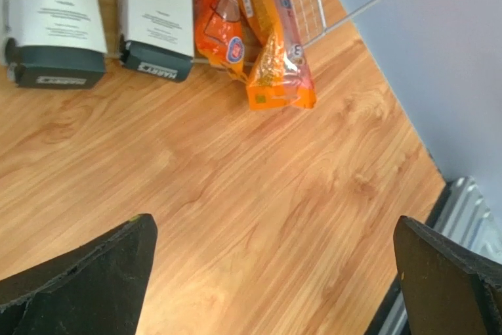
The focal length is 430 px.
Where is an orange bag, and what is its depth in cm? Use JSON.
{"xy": [220, 41], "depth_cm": 37.7}
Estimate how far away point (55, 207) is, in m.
0.31
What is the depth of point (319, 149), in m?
0.50
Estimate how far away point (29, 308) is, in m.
0.07
